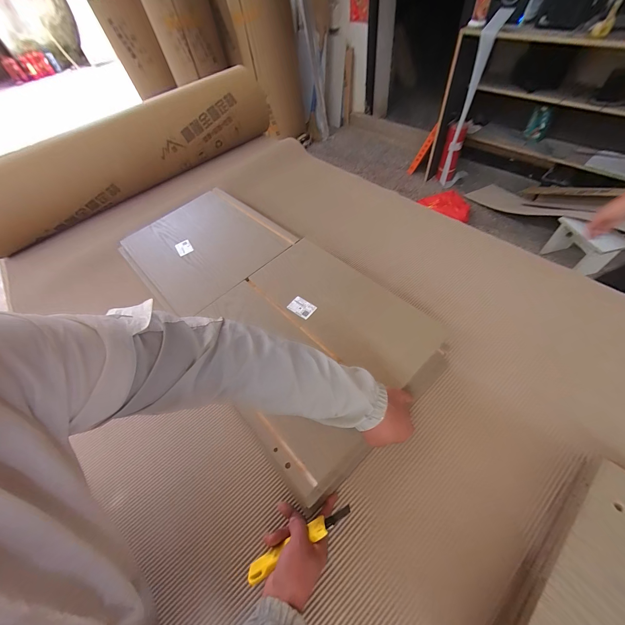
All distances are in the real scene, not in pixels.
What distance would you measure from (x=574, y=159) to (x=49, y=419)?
8.462 feet

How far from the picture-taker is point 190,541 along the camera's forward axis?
1.453 feet

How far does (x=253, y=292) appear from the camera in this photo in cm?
65.4

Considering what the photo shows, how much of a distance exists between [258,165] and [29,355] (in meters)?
1.095

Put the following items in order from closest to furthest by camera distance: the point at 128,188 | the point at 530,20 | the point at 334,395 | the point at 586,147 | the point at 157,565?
the point at 334,395, the point at 157,565, the point at 128,188, the point at 530,20, the point at 586,147

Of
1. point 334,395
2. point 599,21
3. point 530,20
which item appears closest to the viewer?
point 334,395

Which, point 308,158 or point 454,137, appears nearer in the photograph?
point 308,158

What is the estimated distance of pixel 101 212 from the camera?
100.9cm

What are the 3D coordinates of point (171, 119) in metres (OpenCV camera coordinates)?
(-0.485, -0.667, 0.939)

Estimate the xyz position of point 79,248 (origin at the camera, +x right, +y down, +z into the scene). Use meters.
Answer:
(-0.861, -0.235, 1.006)

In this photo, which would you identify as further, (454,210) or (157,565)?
(454,210)

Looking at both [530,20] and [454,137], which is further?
[454,137]

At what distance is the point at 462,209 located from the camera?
5.944ft

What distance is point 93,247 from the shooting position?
1.012 m

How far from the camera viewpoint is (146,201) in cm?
106.0

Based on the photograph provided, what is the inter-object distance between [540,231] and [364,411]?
192.1 centimetres

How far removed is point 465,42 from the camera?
155.0 cm

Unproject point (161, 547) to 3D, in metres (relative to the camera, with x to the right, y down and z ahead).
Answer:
(-0.240, 0.374, 0.434)

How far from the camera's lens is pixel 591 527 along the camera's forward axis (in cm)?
35.1

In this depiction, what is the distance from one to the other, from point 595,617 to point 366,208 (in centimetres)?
127.6

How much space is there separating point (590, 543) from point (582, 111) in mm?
2191

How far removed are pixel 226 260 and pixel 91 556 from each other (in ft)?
1.987

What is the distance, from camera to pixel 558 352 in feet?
1.925
